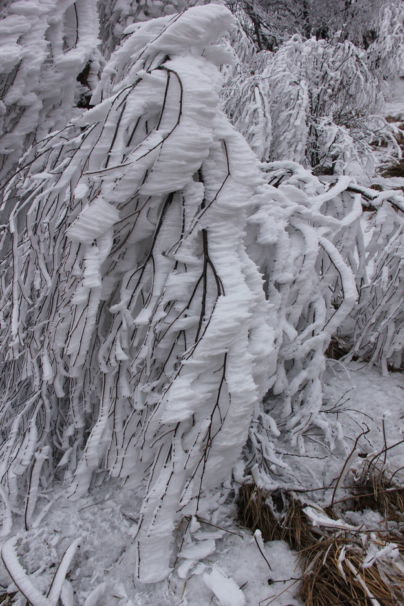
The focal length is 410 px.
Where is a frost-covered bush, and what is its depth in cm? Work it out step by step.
Pixel: (302, 299)
Endpoints: (273, 488), (312, 175)
Apparent span = √((312 − 273)² + (488 − 175)²) = 315 px
Physical span ≈ 128.9 cm
Distance from the camera = focal length × physical span ÷ apparent span = 410 × 128.9 ÷ 315 = 167.8 cm
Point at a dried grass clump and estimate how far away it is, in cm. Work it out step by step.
Pixel: (275, 516)
Endpoints: (238, 495), (315, 539)
Apparent span = √((315 − 238)² + (539 − 495)²) = 89 px
Physical span ≈ 30.9 cm
Distance from the camera = focal length × physical span ÷ apparent span = 410 × 30.9 ÷ 89 = 142.3 cm
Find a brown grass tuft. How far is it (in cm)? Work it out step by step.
Pixel: (257, 512)
Endpoints: (242, 486), (274, 540)
Apparent span = √((274 − 242)² + (540 − 486)²) = 63 px
Physical span ≈ 22.1 cm
Distance from the camera = focal length × physical span ÷ apparent span = 410 × 22.1 ÷ 63 = 143.8 cm
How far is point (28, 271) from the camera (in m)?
1.42
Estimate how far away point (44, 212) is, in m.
1.31
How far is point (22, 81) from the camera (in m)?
1.59
